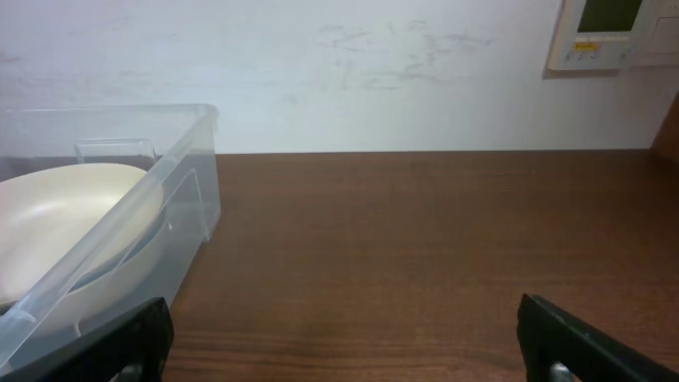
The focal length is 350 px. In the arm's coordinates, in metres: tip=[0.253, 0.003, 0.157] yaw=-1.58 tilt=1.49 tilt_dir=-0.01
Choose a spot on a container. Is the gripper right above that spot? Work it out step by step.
Container: pixel (156, 138)
Where the gripper would land: below the image
Error right in the image ≈ -0.224 m
Error up in the image ≈ 0.331 m
Image right, in the arm's axes = (cos(yaw), sin(yaw)) = (cos(-1.58), sin(-1.58)) = (-0.009, -1.000)
Image up, in the arm's axes = (-sin(yaw), cos(yaw)) = (1.000, -0.009)
Move = error right × image right + error up × image up = -0.224 × (-0.009, -1.000) + 0.331 × (1.000, -0.009) = (0.333, 0.221) m
New position = tip + move = (0.253, 0.003) + (0.333, 0.221) = (0.586, 0.224) m
Distance to move = √(0.333² + 0.221²) = 0.400 m
Lined up (within 0.02 m)? 0.400 ≥ 0.02, so no
